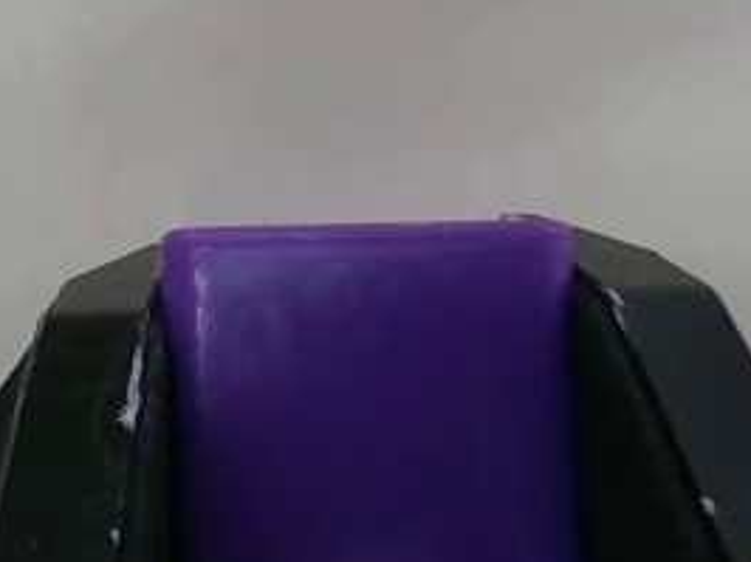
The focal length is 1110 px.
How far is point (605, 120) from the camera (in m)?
0.108
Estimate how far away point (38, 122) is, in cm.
10.9
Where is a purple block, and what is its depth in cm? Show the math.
Position in the image: (374, 377)
Opposite edges: (177, 443), (572, 432)
Size in the image = √((572 − 177)² + (443 − 432)²) = 395 px
True size ≈ 2.8 cm
Depth = focal length × true size ÷ size in the image = 1110 × 2.8 ÷ 395 = 7.9 cm
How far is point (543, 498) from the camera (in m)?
0.076
